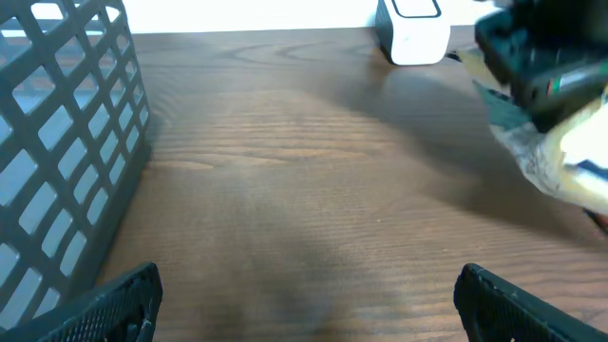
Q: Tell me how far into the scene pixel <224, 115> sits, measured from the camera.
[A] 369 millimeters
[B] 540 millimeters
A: A
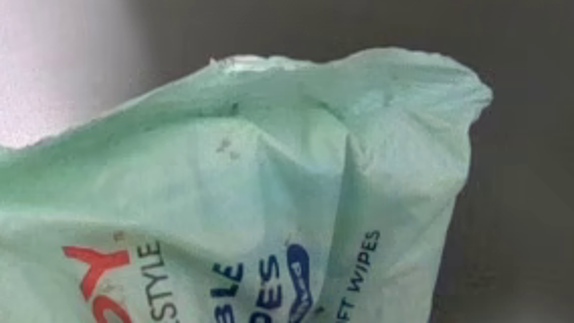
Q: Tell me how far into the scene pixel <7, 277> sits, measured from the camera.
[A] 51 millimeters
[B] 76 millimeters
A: B
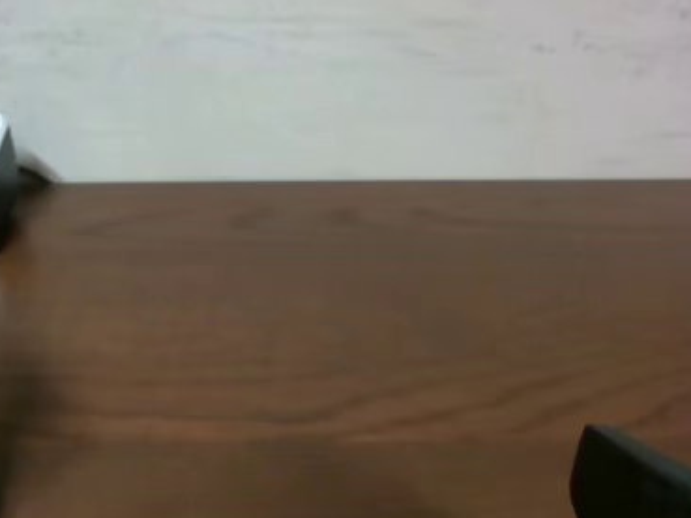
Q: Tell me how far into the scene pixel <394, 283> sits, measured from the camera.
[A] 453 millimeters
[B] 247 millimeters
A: A
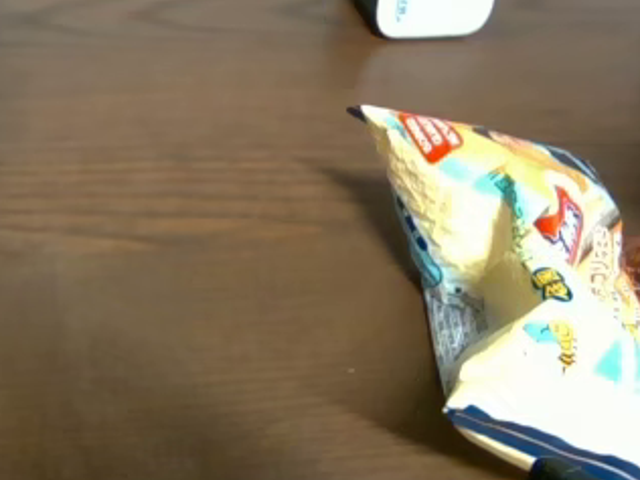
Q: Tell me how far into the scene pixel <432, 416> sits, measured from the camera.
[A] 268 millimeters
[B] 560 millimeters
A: A
